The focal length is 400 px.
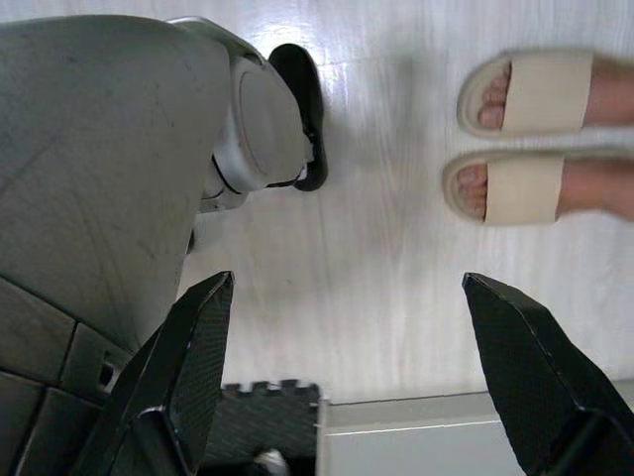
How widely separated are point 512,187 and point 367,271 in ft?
0.770

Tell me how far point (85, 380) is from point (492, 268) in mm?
605

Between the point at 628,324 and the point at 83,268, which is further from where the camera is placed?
the point at 628,324

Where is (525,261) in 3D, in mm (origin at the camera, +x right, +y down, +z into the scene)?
(309, 42, 589)

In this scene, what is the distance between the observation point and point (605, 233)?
0.563 meters

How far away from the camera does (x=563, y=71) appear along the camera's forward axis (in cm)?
45.0

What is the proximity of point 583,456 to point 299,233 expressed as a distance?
0.540 metres

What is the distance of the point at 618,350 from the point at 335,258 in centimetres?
46.8

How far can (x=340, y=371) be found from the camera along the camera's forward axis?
67.2 cm

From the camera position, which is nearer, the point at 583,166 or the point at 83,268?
the point at 83,268

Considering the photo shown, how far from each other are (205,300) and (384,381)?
64.6cm

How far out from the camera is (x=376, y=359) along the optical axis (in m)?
0.661

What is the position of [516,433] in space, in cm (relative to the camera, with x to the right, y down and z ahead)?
(4.3, 4.3, 8.6)

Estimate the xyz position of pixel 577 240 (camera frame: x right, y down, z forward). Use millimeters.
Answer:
(374, 11, 570)

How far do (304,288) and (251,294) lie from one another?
8.6 cm

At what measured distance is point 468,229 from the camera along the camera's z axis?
0.580 meters

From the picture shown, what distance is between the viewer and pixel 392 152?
1.811 ft

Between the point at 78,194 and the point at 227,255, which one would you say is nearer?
the point at 78,194

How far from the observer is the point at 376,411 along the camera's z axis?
0.690 meters

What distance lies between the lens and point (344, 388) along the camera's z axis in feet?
2.235

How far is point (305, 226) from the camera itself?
599 mm
